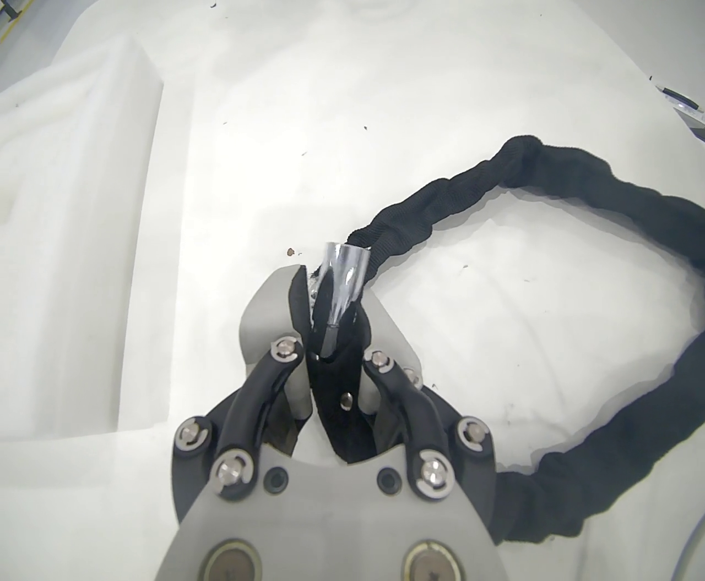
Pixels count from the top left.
Of the spot at 126,519 and the spot at 430,50, which lies nearer to the camera?
spot at 126,519

which one is more distant the spot at 123,470 or the spot at 588,535
spot at 123,470

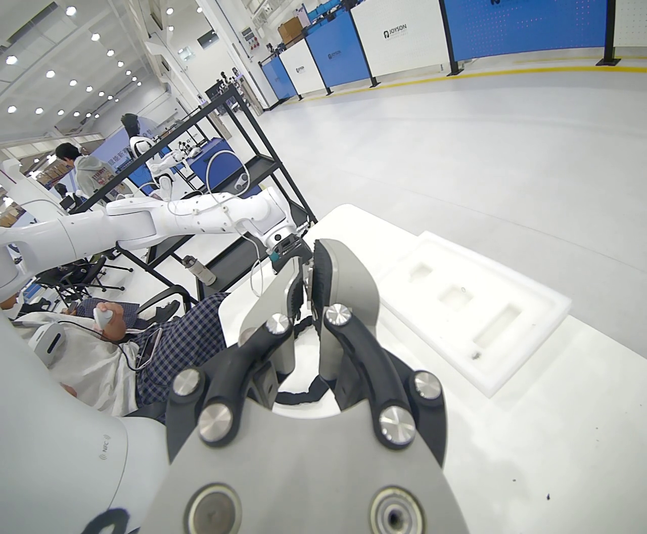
Of the spot at 544,257 and the spot at 127,3, which lies nearer to the camera?
spot at 544,257

which one is more distant the spot at 188,65 or the spot at 421,106
spot at 188,65

